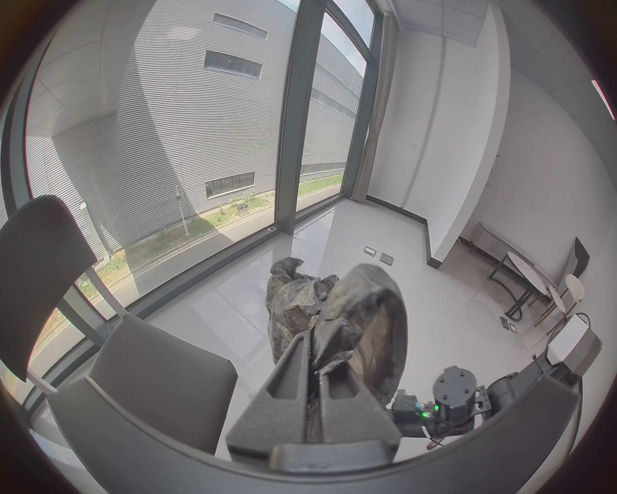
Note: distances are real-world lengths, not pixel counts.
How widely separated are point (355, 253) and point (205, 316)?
1198mm

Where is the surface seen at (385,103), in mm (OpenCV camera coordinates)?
(1032, -1904, 1640)

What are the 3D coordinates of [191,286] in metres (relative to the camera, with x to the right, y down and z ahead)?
(-0.700, 0.233, 0.865)

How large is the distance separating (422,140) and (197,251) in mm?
2910

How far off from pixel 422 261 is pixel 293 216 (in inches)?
53.00

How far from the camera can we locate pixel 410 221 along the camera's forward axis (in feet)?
7.584

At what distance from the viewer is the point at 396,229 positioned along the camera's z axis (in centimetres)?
197.6

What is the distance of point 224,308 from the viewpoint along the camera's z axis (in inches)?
32.35

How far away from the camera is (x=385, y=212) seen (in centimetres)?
238.5

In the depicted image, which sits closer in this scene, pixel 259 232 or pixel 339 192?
pixel 259 232

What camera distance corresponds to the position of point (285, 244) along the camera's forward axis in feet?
4.448

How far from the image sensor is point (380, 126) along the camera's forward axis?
1.847 metres

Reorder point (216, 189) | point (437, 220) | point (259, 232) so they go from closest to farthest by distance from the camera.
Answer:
point (216, 189)
point (259, 232)
point (437, 220)

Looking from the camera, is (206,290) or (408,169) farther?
(408,169)

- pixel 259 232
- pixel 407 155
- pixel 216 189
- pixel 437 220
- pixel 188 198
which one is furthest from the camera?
pixel 407 155

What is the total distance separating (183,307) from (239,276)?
39.1 cm

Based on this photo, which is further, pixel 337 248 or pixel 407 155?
pixel 407 155

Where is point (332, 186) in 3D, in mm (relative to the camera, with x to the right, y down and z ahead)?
(337, -827, 2152)

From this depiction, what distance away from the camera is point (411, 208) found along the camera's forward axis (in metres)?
2.368

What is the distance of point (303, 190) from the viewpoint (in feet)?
5.267

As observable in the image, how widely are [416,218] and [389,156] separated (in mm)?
1067

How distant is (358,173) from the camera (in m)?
2.290

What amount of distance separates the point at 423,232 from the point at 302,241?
1.820m
